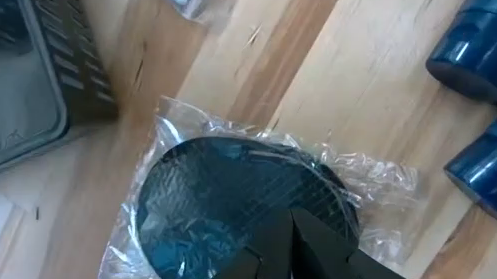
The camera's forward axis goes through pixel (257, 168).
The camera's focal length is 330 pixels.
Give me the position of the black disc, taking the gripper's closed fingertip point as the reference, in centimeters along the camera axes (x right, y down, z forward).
(-2.4, -1.4, 3.2)
